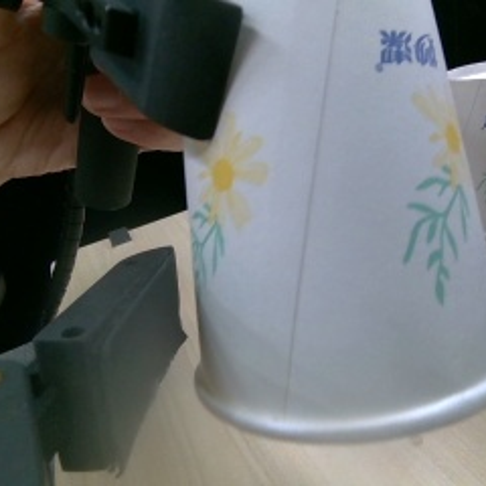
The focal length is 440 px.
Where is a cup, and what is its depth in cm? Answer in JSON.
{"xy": [359, 349], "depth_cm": 7.2}
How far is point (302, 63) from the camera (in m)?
0.068
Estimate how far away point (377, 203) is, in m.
0.071
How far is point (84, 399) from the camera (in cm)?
6.3
